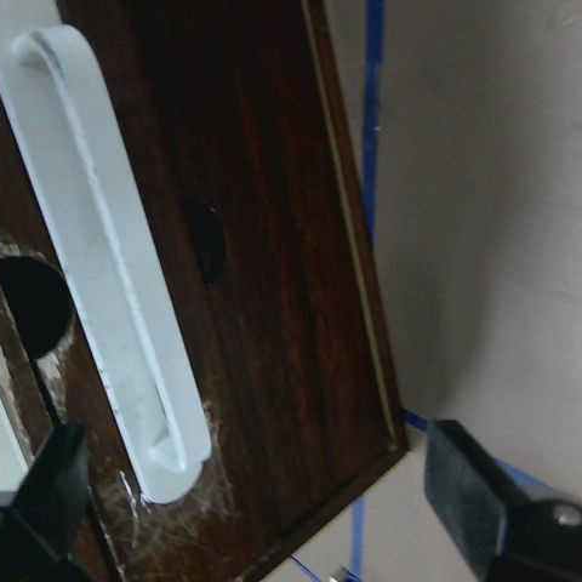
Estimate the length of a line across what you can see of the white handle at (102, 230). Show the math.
Actual size ~ 18.4 cm
Edges: (32, 30), (192, 485)
Apparent size = sqrt((192 - 32)**2 + (485 - 30)**2) = 482 px
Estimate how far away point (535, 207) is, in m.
0.239
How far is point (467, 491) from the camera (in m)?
0.120
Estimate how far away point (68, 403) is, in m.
0.212
